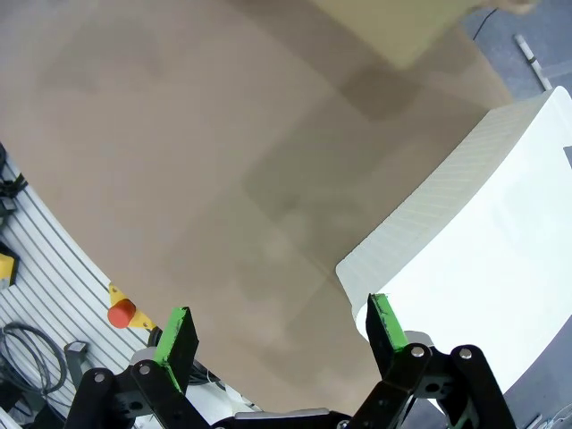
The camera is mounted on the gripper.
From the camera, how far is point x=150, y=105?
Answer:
376 millimetres
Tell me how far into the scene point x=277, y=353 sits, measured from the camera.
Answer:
376 millimetres
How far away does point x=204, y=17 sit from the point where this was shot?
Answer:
359 millimetres
